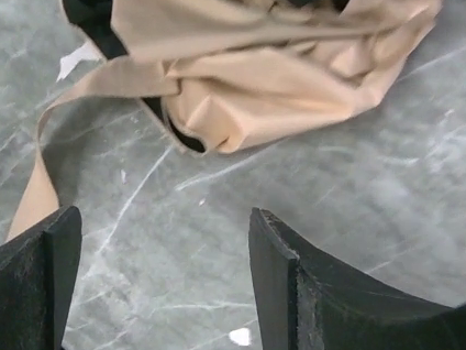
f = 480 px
### From the viewpoint of someone looking back toward the camera, is the strap at (x=123, y=78) on their right or left?
right

### If we cropped this photo down to only its right half, would the strap at (x=123, y=78) still be in it?
no

